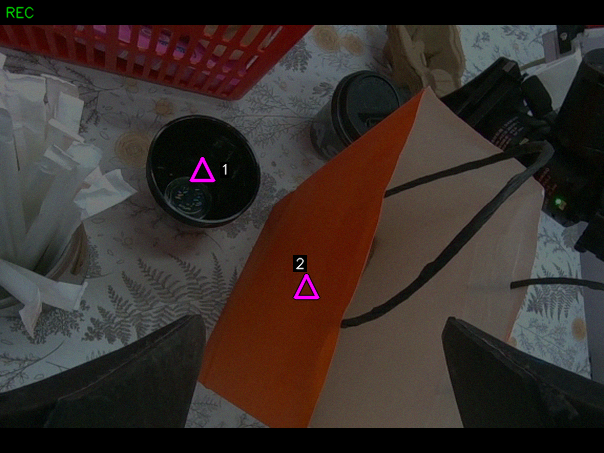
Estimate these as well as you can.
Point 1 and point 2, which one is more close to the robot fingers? point 2
